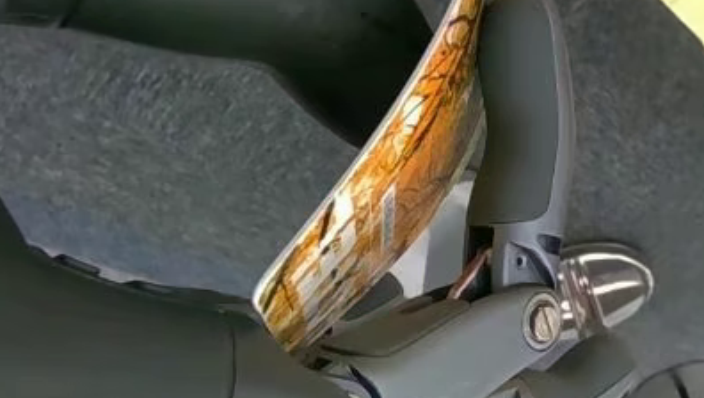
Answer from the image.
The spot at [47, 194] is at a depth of 1.36 metres.
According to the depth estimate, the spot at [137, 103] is 1.22 metres from the camera.
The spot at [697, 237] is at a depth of 1.58 metres.
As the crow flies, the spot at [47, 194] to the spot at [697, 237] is 1.28 metres.
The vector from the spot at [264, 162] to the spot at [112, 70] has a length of 0.29 metres.
